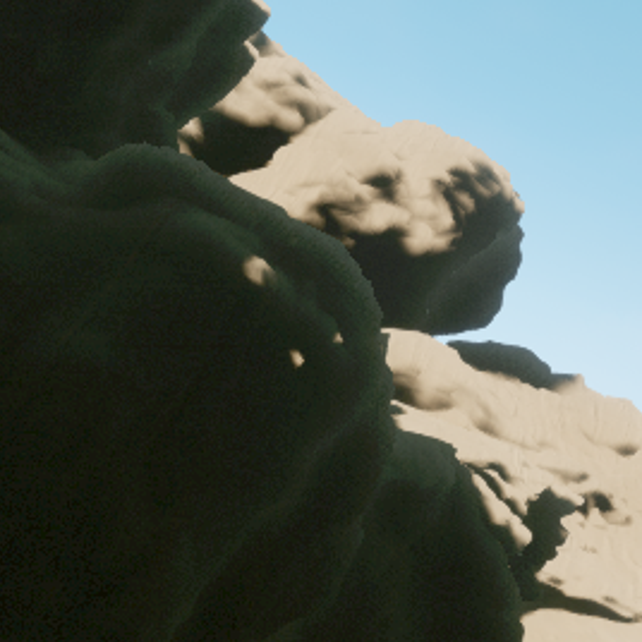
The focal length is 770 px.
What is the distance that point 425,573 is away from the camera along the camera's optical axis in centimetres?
3094

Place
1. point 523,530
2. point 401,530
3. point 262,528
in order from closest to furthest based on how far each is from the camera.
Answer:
point 262,528, point 401,530, point 523,530

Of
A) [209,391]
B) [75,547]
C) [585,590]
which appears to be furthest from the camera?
[585,590]

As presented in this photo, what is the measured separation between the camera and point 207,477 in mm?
14852

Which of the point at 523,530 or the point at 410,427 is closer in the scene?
the point at 523,530

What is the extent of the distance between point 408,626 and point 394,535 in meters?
3.56

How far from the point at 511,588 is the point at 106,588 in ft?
80.5

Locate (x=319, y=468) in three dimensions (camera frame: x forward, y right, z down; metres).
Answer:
(21.89, -0.16, 4.18)

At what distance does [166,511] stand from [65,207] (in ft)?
28.4

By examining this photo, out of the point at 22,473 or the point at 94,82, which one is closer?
the point at 22,473

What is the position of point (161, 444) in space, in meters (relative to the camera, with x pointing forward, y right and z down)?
(14.38, -3.10, 2.37)

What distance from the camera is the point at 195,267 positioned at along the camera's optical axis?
1633cm

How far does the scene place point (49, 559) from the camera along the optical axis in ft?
40.8

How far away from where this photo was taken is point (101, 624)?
1220 centimetres

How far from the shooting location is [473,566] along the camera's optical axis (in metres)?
32.3

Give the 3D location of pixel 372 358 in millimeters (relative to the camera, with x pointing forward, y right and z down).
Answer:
(19751, 1183, 948)

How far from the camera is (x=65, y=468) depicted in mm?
13021

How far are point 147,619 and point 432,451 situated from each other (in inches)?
848

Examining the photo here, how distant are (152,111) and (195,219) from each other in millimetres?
24579

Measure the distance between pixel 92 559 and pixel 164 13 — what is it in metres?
29.1

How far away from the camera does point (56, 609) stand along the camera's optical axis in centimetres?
1204

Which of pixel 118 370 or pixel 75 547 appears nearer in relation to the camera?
pixel 75 547

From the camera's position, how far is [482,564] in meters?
32.6
